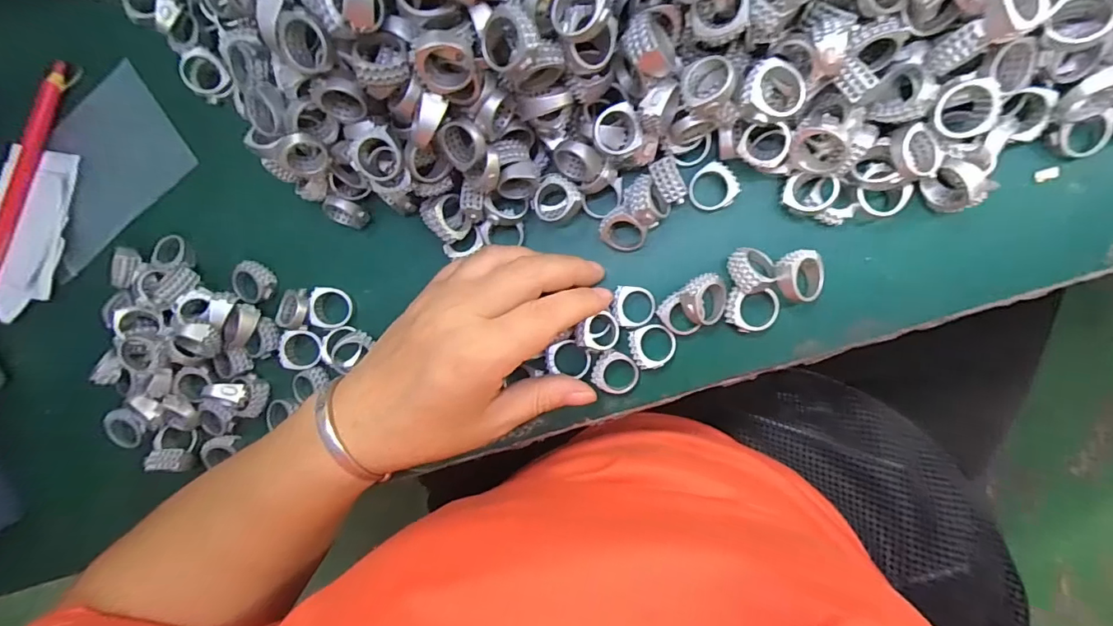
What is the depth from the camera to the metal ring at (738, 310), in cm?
24.9
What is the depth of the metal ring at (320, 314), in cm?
28.6
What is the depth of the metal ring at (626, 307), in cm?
25.9
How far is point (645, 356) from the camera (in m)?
0.255
